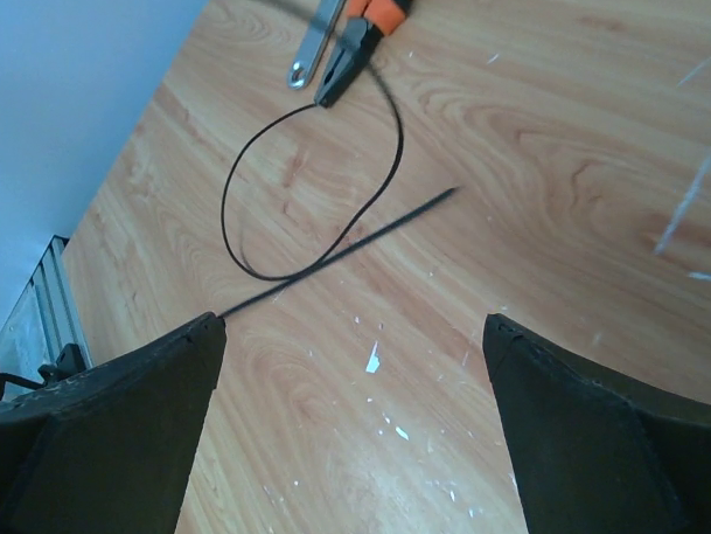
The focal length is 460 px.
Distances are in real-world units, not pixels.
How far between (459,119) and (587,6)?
3.39 inches

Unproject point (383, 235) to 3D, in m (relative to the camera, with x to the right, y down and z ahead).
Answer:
(0.017, -0.019, 0.281)

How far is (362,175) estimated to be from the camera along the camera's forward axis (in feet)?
1.001

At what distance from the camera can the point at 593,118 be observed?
0.221 metres

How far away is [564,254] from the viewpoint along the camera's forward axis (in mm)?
212

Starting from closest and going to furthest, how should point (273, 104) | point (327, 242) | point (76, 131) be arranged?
point (327, 242) < point (273, 104) < point (76, 131)

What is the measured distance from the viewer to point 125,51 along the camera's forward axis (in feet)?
1.823

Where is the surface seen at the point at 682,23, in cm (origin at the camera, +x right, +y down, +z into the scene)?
(15.2, -11.3, 20.8)

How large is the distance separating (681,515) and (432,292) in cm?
18.6

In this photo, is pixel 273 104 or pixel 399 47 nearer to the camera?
pixel 399 47

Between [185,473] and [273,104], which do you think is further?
[273,104]

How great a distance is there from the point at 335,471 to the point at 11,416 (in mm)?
214

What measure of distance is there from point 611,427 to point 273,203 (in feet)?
1.006

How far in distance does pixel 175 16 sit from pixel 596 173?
0.553m

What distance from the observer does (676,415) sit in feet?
0.225

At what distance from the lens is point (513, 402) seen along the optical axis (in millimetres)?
125

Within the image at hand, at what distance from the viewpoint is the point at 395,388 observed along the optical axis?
246 millimetres

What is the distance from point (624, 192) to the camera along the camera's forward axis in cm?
20.4

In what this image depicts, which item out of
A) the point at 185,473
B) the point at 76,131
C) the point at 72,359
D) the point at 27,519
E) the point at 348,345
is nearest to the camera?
the point at 27,519

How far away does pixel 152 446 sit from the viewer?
99 mm

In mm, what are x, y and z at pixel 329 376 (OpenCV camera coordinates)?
(-16, 66, 275)

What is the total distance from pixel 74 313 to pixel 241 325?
30.7 centimetres

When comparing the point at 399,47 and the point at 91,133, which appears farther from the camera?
the point at 91,133
